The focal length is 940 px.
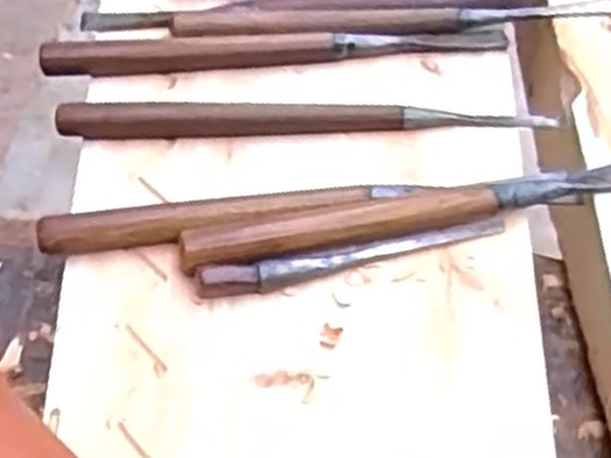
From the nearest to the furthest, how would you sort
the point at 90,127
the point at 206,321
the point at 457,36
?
1. the point at 206,321
2. the point at 90,127
3. the point at 457,36

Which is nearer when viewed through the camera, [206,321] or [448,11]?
[206,321]

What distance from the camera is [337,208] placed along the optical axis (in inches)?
16.83

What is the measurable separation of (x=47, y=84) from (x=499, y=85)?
0.917 meters

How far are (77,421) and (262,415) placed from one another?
73 mm

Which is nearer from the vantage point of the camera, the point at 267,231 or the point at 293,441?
the point at 293,441

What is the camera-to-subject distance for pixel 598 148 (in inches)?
18.55

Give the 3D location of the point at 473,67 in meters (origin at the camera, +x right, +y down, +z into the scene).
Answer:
(0.095, -0.092, 0.526)

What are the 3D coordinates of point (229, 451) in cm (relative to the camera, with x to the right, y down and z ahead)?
(-3.0, 8.7, 37.0)

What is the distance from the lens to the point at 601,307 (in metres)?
0.448

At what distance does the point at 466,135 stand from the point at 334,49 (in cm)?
8.6

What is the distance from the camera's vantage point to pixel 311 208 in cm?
42.8

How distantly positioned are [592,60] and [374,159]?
13.5 centimetres

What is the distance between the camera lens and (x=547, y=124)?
19.35 inches

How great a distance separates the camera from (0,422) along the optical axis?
1.038 feet

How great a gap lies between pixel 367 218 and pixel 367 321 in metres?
0.048

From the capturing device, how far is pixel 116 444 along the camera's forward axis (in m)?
0.370

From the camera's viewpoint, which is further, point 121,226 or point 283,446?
point 121,226

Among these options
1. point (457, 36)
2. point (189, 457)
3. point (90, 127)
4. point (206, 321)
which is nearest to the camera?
point (189, 457)

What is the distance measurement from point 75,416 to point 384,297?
141 millimetres

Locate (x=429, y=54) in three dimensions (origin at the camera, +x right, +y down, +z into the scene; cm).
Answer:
(6.9, -9.7, 51.7)

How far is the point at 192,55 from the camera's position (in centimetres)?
49.9

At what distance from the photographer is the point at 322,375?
0.391 meters
